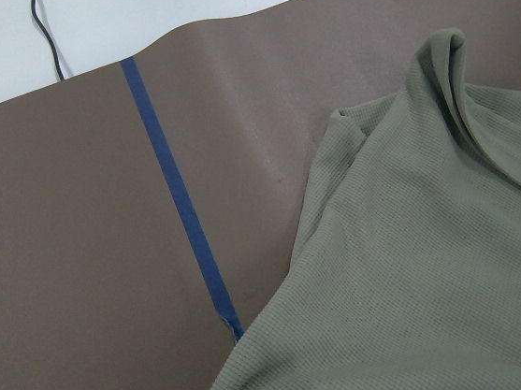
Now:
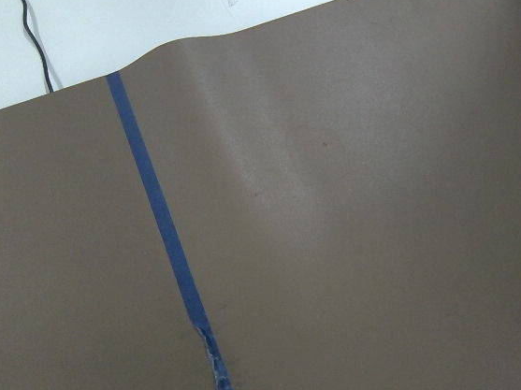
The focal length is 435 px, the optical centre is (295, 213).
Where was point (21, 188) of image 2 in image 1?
[37, 178]
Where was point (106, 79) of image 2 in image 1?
[120, 64]
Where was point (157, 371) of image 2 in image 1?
[184, 364]
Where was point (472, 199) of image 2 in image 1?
[504, 181]
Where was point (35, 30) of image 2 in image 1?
[44, 19]
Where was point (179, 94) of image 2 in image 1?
[196, 79]
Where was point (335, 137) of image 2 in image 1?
[359, 119]
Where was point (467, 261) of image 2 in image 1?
[500, 245]
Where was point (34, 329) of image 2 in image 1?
[56, 323]
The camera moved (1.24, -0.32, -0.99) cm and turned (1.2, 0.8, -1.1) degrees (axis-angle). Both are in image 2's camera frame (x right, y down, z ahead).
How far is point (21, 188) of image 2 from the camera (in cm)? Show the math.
In image 1: (37, 178)
Lens distortion: small
Without the rotation = (37, 178) rotated by (-1.2, -0.8, 1.1) degrees = (30, 182)
Parallax in x = 30 - 21 = 9 px, too small to triangulate
Depth ~ 29.1 cm
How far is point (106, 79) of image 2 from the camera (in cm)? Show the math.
In image 1: (120, 64)
Lens distortion: small
Without the rotation = (120, 64) rotated by (-1.2, -0.8, 1.1) degrees = (117, 70)
Parallax in x = 117 - 106 = 11 px
Pixels from centre = 117 - 295 = -178 px
Depth = (focal length * move right - pixels from centre * move ahead) / parallax = (435 * 1.24 - (-178) * (-0.99)) / 11 = (539.4 - 176.22) / 11 = 363.18 / 11 = 33.0 cm
